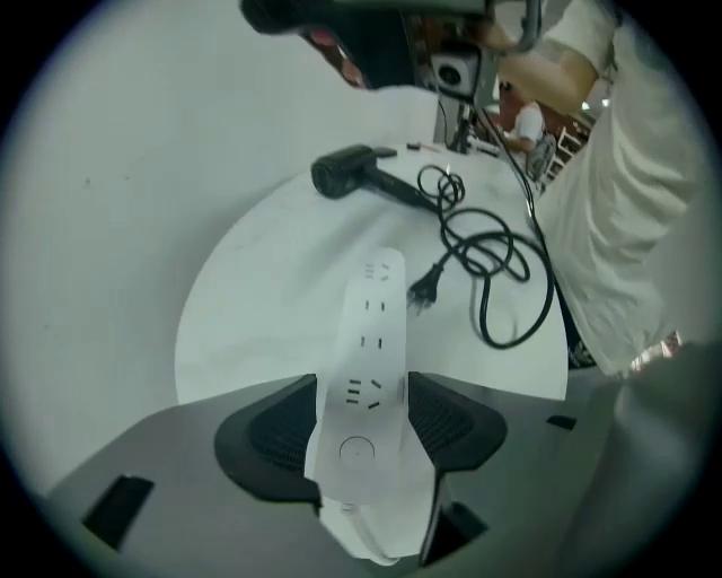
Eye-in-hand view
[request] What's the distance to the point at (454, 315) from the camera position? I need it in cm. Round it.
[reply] The camera is 15 centimeters from the point at (454, 315).
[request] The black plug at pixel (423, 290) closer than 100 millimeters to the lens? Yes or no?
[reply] No
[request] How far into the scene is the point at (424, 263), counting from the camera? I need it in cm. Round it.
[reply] Around 19 centimeters.
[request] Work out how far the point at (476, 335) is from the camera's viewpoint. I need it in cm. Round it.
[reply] 14 centimeters.
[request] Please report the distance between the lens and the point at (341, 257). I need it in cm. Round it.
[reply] Somewhere near 20 centimeters.
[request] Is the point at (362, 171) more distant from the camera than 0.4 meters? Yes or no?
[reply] No
